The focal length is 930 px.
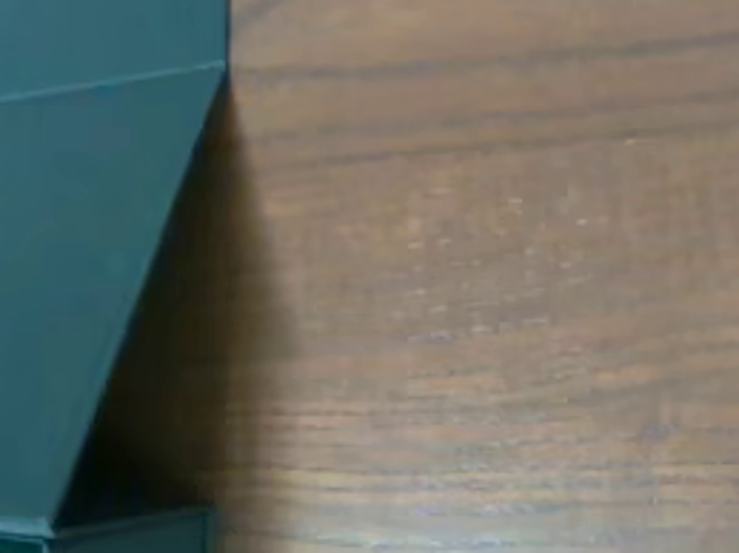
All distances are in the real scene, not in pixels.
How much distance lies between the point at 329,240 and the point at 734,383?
0.143 m

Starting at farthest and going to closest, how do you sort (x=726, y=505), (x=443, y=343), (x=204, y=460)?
1. (x=204, y=460)
2. (x=443, y=343)
3. (x=726, y=505)

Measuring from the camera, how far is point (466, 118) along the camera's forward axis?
0.313 meters

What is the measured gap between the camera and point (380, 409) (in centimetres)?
31.4

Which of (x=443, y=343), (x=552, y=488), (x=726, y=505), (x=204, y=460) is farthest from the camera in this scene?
(x=204, y=460)

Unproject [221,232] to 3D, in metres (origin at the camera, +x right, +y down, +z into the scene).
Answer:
(-0.055, -0.016, 0.350)

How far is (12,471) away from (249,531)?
0.088 meters

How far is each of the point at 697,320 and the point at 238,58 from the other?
0.638ft

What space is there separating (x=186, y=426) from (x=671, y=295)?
181mm

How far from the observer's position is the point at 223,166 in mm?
353

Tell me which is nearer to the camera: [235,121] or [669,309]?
[669,309]

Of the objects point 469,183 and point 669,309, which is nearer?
point 669,309

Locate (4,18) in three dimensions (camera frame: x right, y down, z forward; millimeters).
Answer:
(-158, -112, 409)

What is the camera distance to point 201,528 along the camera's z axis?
0.332 meters

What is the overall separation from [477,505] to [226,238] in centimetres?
13.5

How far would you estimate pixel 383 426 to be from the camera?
0.313m

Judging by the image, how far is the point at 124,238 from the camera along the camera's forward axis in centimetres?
32.4

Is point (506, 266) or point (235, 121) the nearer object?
point (506, 266)

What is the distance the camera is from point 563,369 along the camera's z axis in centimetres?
28.9

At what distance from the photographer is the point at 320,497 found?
12.61 inches

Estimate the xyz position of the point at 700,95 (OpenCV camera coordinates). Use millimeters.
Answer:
(101, -55, 281)

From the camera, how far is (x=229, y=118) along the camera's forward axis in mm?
355

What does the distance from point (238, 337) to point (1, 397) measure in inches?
3.27
